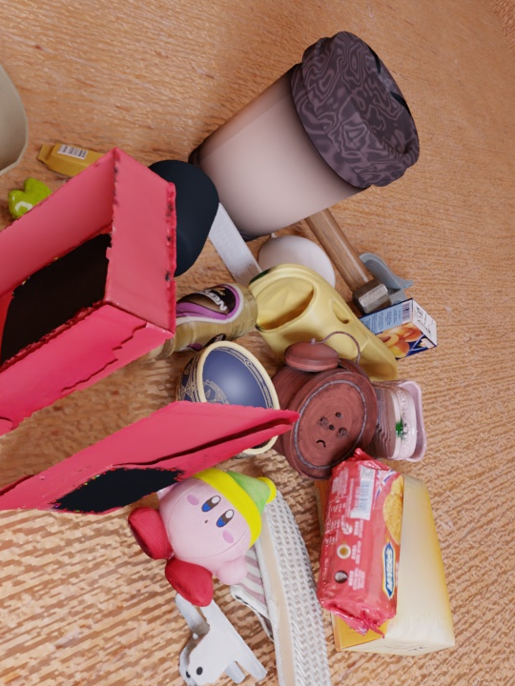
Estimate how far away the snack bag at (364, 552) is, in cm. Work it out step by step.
Opposite edges: (366, 453), (354, 629)
True size ≈ 17.2 cm
Size in pixels = sqrt((366 - 354)^2 + (629 - 453)^2) = 176 px
Focal length ≈ 880 px
Depth = focal length * true size / size in pixels = 880 * 17.2 / 176 = 86.0 cm
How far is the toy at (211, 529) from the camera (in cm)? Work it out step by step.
Opposite edges: (165, 569), (275, 486)
True size ≈ 11.7 cm
Size in pixels = sqrt((275 - 165)^2 + (569 - 486)^2) = 138 px
Depth = focal length * true size / size in pixels = 880 * 11.7 / 138 = 74.6 cm
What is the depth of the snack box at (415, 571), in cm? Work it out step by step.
Opposite edges: (404, 476), (404, 655)
True size ≈ 19.6 cm
Size in pixels = 655 - 476 = 179 px
Depth = focal length * true size / size in pixels = 880 * 19.6 / 179 = 96.4 cm
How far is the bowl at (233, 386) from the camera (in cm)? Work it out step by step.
Opposite edges: (190, 360), (275, 441)
True size ≈ 11.2 cm
Size in pixels = sqrt((275 - 190)^2 + (441 - 360)^2) = 117 px
Depth = focal length * true size / size in pixels = 880 * 11.2 / 117 = 84.2 cm
